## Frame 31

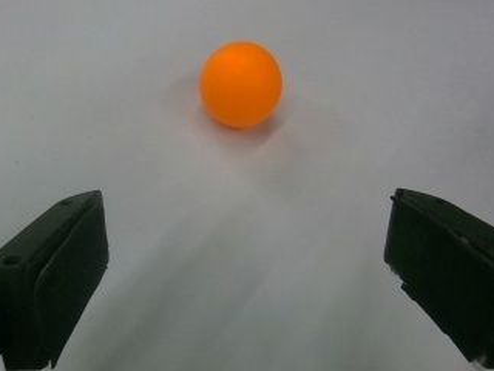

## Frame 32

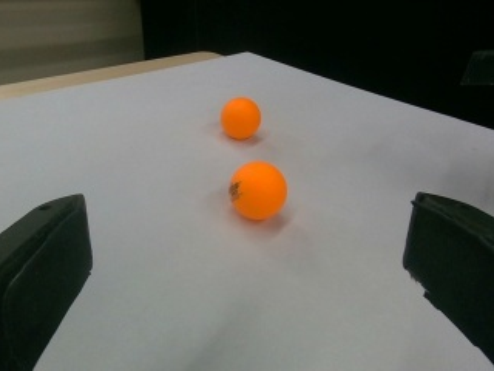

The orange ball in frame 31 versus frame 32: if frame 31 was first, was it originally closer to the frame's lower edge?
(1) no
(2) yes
1
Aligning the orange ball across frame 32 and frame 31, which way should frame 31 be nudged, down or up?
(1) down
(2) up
1
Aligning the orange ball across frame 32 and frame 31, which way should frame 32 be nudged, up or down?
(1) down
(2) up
2
